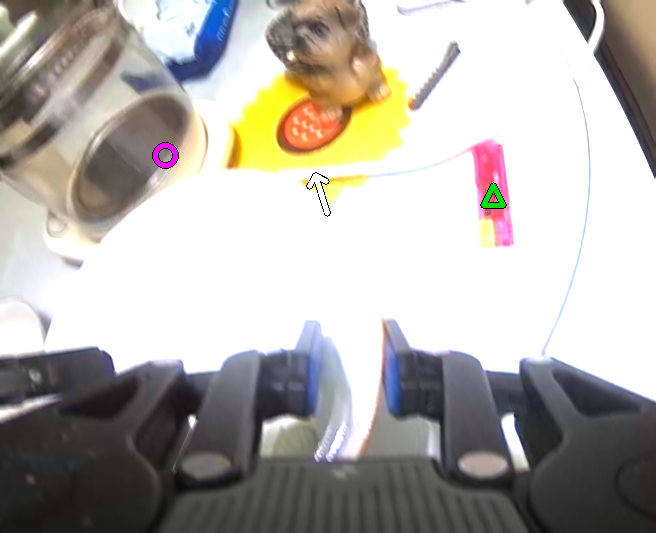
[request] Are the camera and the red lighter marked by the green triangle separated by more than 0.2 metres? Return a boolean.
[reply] true
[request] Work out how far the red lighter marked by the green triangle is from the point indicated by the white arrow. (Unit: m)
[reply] About 0.136 metres, straight-line.
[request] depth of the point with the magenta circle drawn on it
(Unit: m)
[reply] 0.341 metres.
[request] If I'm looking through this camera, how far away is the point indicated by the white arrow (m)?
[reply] I'd estimate 0.361 metres.
